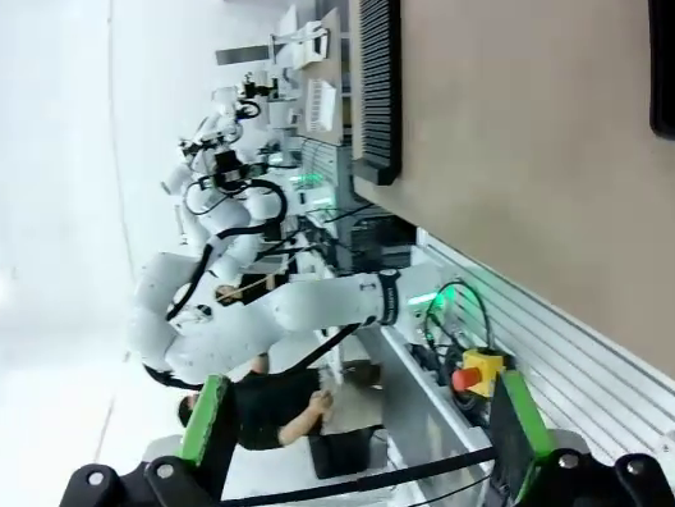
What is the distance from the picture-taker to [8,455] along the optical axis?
280.0 cm

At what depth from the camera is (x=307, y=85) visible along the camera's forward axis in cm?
228.2

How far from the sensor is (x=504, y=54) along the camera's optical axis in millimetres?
479

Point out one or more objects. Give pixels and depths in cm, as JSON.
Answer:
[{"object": "rack", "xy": [375, 64], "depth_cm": 84.6}]

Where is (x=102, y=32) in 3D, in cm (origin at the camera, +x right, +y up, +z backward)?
(-258.4, 240.7, -418.0)

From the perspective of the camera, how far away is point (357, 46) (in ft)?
3.26

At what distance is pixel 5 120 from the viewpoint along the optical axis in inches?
159.21

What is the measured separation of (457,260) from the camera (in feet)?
3.18

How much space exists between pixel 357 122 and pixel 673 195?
838 millimetres

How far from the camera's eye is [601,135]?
1.158ft

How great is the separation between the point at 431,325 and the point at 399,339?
0.24m

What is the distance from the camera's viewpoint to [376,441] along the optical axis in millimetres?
3112

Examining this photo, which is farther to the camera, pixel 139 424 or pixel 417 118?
pixel 139 424

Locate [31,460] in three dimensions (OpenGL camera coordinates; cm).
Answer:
(-244.4, -163.6, -281.9)

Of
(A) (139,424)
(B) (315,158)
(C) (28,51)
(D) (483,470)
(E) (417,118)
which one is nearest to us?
(E) (417,118)

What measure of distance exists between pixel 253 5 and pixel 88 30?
1889 mm

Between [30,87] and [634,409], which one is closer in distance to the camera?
[634,409]

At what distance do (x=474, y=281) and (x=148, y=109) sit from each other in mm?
4777
